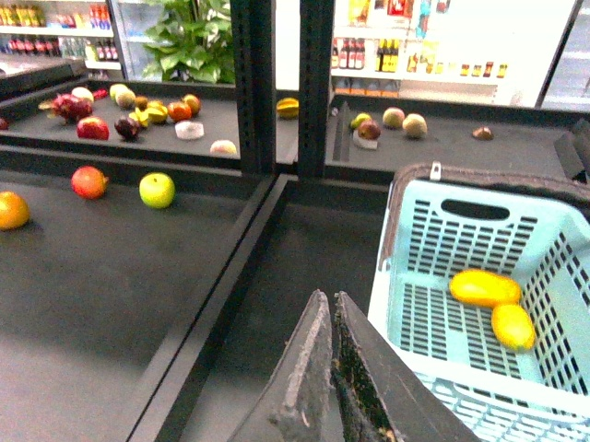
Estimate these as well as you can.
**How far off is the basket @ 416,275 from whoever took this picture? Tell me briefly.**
69.8 centimetres or so.

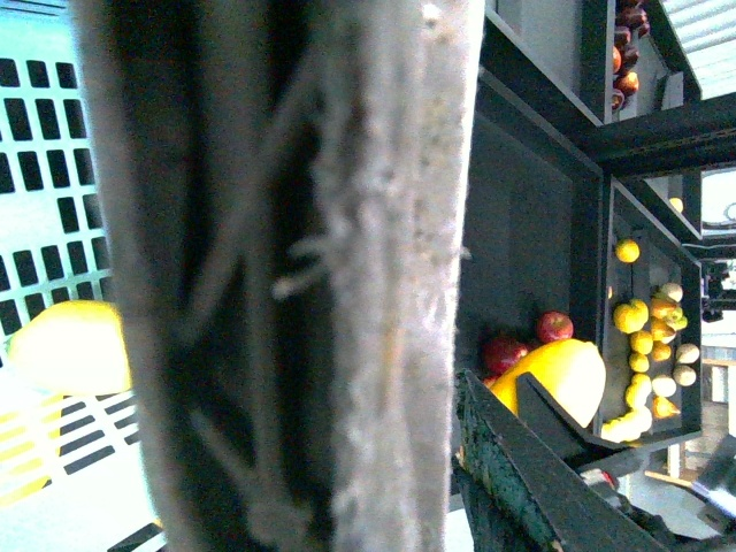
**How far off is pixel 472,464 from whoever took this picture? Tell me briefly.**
8.6 centimetres or so.

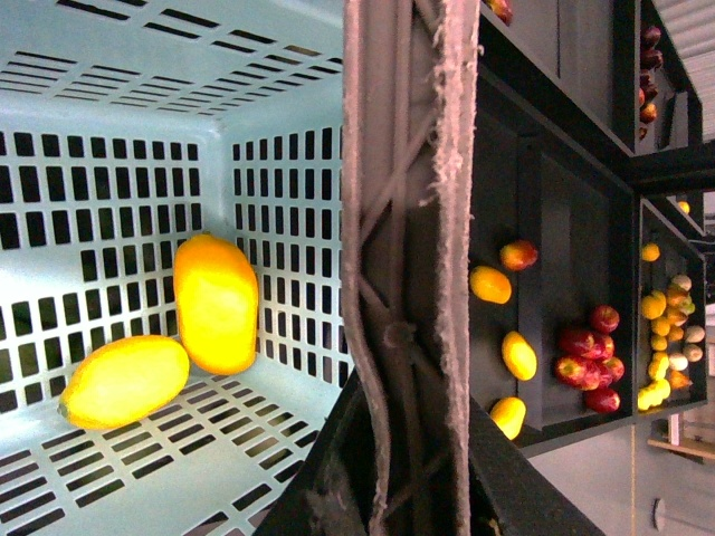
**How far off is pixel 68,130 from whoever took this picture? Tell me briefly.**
27.5 centimetres or so.

